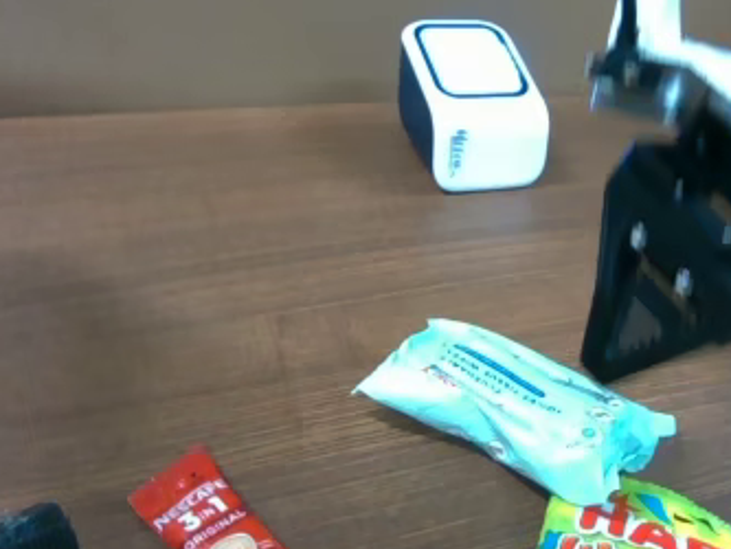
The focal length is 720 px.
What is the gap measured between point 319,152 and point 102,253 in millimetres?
185

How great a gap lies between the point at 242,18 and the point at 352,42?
0.092 metres

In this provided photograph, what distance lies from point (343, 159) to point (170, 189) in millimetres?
129

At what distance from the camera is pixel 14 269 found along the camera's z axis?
422 mm

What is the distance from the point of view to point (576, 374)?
33.3 centimetres

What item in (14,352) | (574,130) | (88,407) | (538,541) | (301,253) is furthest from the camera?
(574,130)

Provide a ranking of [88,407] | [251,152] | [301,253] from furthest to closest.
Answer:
[251,152], [301,253], [88,407]

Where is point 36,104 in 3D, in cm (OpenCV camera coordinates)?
(-25.2, -13.1, 58.3)

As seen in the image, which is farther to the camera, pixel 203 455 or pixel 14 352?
pixel 14 352

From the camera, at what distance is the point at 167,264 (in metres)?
0.428

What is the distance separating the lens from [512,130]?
49.0 centimetres

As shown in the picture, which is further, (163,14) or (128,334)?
(163,14)

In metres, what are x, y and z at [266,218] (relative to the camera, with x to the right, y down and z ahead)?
(-0.062, -0.036, 0.473)

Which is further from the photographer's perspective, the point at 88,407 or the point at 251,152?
the point at 251,152

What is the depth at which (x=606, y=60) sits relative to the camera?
0.878ft

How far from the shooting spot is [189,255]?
438 mm

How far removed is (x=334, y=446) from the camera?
1.050ft

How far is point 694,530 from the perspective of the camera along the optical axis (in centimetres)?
26.5

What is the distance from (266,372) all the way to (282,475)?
0.065 meters

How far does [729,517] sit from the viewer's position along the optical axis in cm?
28.9

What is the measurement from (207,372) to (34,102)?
339 millimetres

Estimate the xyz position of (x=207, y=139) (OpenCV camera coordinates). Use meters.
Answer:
(-0.119, -0.103, 0.565)

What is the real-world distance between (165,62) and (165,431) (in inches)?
14.21
